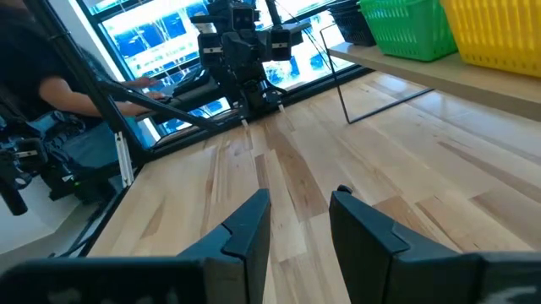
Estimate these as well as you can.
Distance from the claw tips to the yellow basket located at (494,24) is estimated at 18 cm.
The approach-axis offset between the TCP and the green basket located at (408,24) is 18 cm.
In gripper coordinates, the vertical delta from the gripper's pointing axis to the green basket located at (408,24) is 8 cm up.
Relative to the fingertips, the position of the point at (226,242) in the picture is lower.
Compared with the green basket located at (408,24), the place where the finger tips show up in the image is lower.
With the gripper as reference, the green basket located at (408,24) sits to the right.
